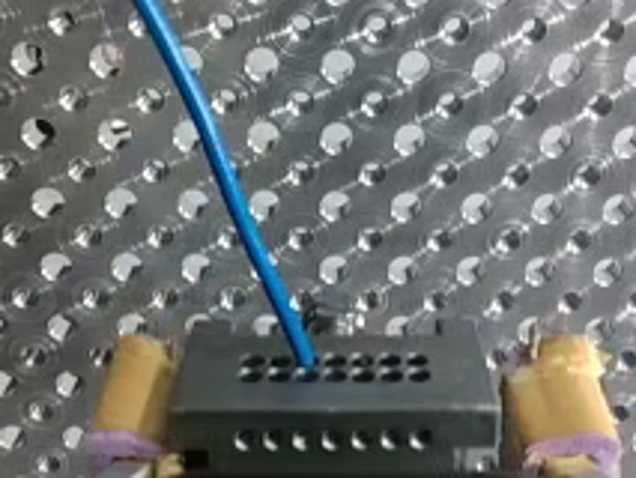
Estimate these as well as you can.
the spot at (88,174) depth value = 0.25 meters
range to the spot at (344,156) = 0.25 meters
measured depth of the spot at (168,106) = 0.24 meters
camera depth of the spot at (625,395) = 0.28 meters
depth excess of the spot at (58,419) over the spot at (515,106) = 0.04 meters
